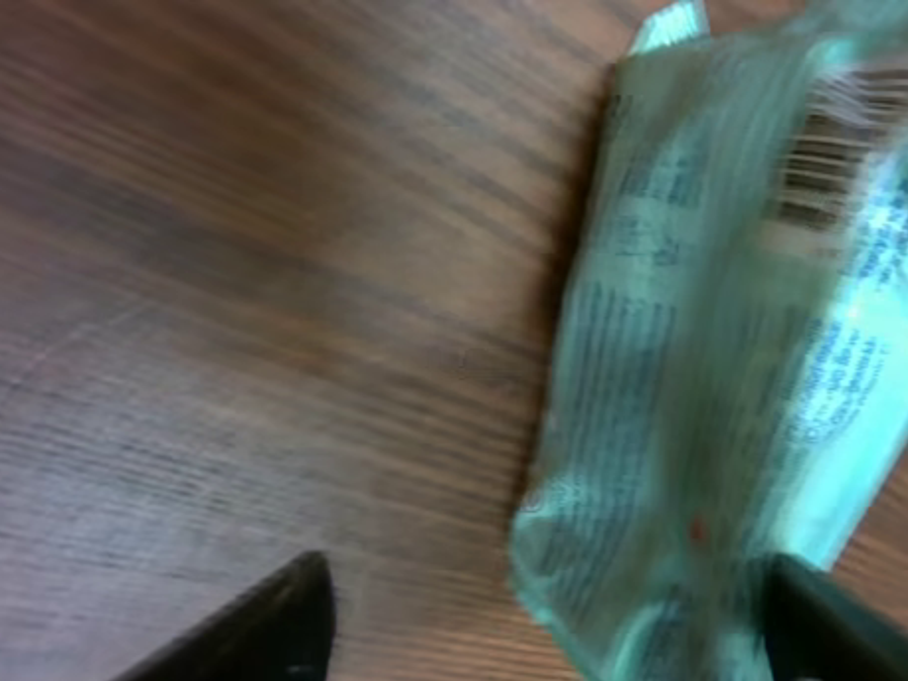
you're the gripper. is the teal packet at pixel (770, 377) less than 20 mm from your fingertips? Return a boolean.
false
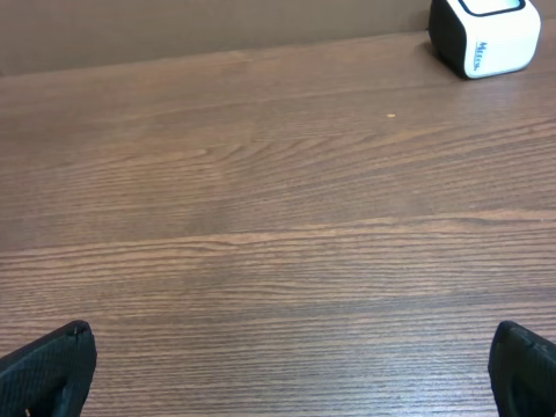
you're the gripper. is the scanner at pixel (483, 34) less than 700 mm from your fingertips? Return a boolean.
true
